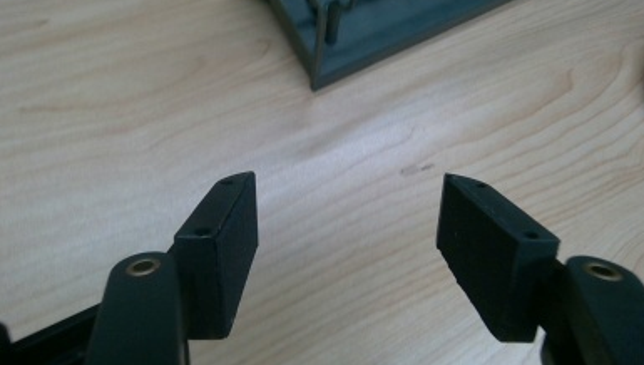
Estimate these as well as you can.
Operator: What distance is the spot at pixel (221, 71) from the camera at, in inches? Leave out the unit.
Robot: 8.4
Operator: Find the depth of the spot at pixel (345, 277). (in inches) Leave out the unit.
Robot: 7.1
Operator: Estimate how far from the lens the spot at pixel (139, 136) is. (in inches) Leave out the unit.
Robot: 7.5
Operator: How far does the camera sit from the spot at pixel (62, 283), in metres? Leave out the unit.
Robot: 0.160
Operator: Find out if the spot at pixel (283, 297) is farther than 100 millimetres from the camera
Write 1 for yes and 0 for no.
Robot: 1
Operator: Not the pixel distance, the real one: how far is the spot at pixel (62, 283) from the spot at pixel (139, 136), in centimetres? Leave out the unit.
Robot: 7.9
